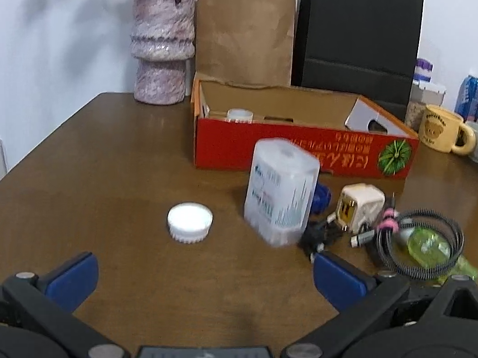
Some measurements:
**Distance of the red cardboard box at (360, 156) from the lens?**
I'd say 17.0in.

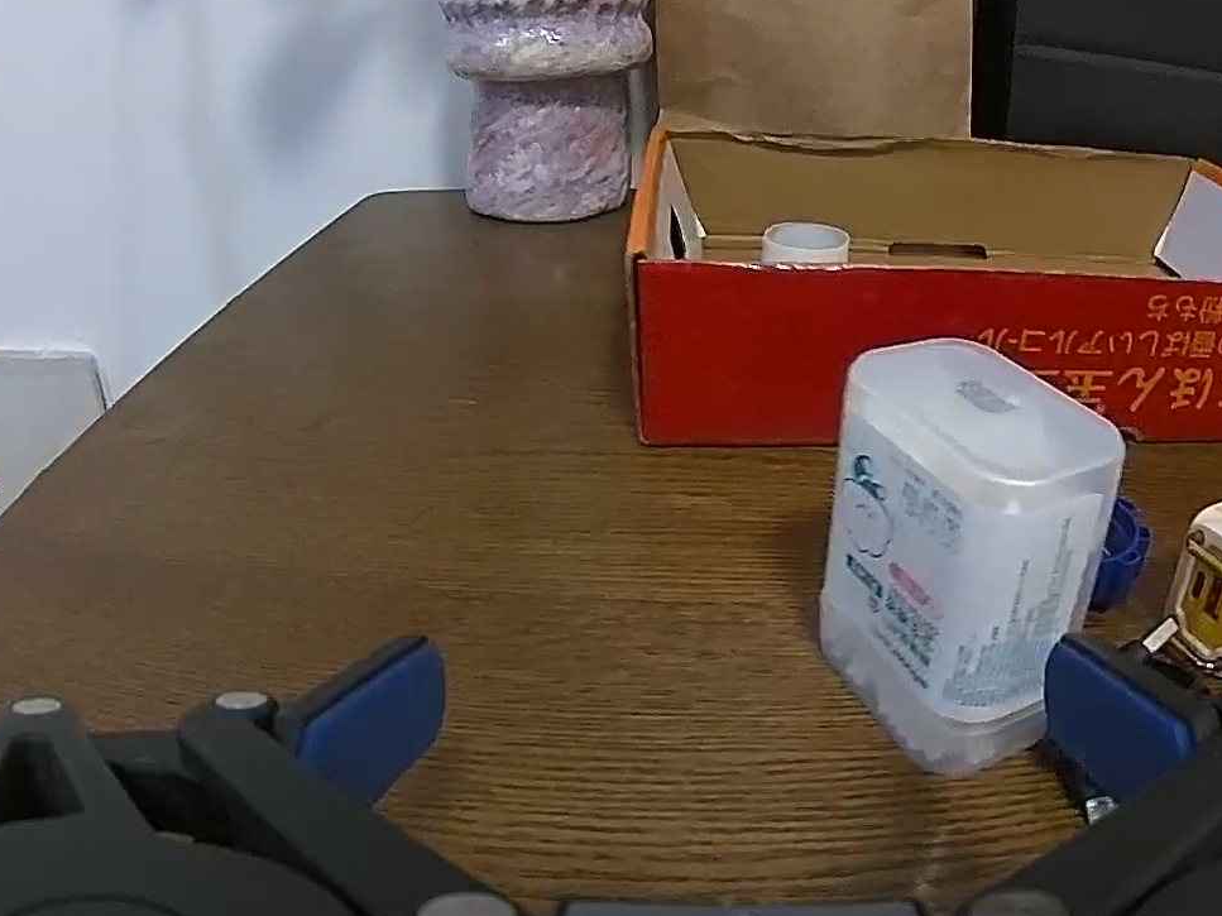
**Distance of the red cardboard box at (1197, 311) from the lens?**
I'd say 12.5in.

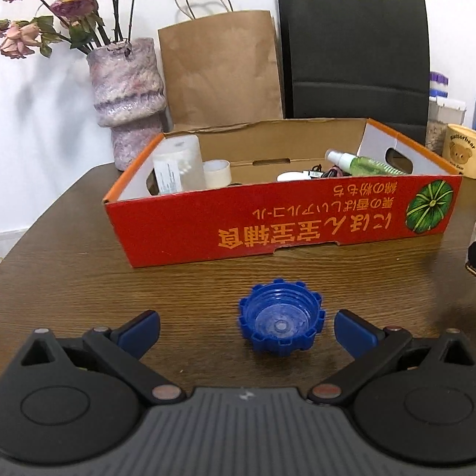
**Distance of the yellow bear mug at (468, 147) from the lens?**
I'd say 13.0in.

